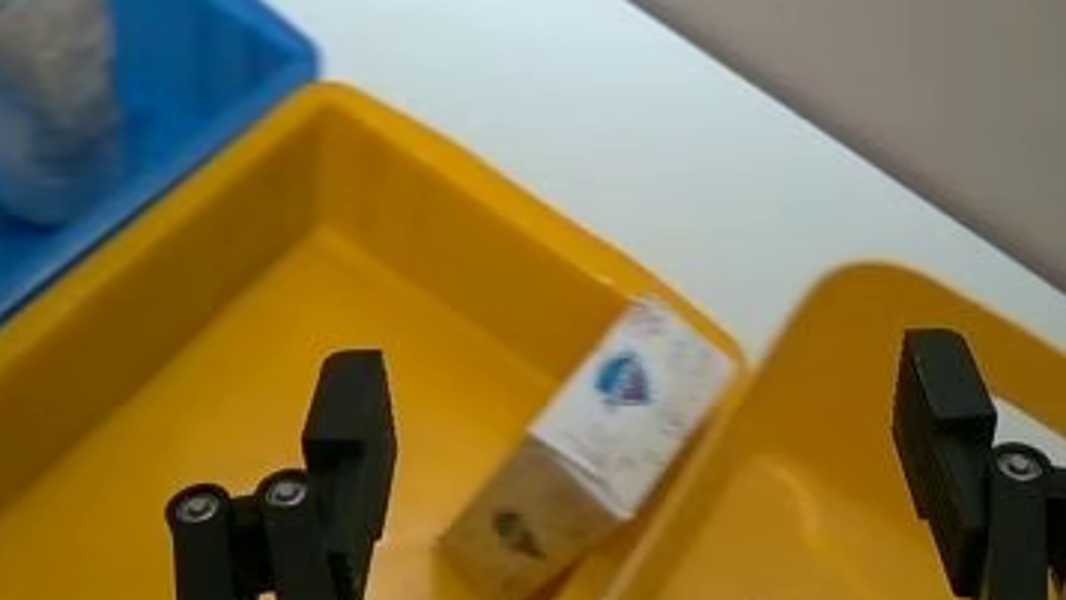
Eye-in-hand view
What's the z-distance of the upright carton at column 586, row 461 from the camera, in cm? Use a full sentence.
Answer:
The upright carton at column 586, row 461 sits 29.7 cm from the camera.
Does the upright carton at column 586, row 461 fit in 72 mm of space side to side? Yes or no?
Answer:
yes
